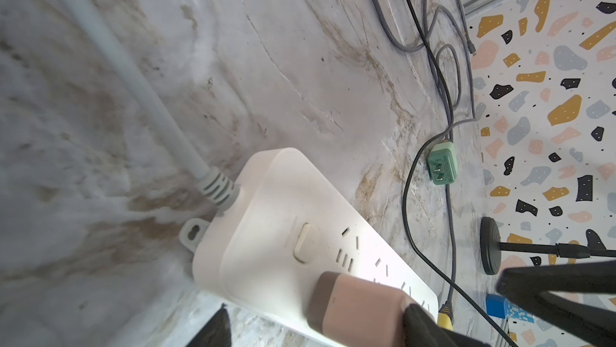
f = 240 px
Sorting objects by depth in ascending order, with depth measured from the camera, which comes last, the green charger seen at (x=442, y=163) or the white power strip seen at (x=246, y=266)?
the green charger
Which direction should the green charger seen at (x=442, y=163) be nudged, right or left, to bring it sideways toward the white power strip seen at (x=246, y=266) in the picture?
left
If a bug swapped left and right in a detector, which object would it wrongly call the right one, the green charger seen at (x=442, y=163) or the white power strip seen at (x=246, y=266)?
the white power strip
